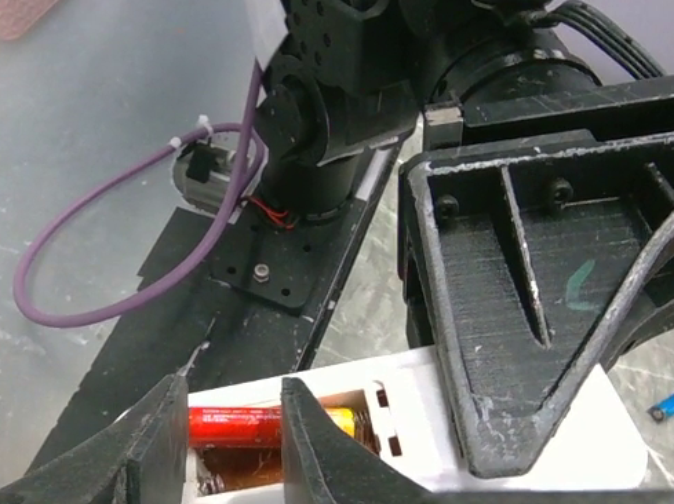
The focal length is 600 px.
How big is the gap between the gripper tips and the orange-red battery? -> Approximately 0.9 cm.
